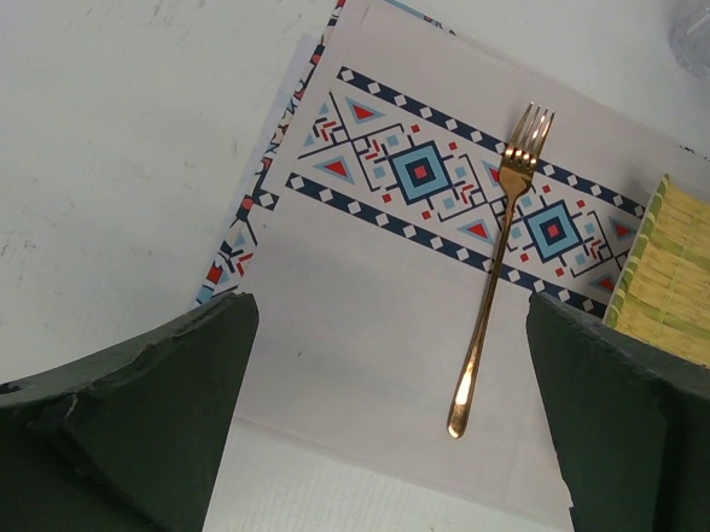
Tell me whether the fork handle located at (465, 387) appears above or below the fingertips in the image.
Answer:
below
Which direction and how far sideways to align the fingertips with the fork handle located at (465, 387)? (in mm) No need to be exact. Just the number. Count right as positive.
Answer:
47
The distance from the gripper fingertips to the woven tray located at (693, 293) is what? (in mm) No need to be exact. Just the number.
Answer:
260
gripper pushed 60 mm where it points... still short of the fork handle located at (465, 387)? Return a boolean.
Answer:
false
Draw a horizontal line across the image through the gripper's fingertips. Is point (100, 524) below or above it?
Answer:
below
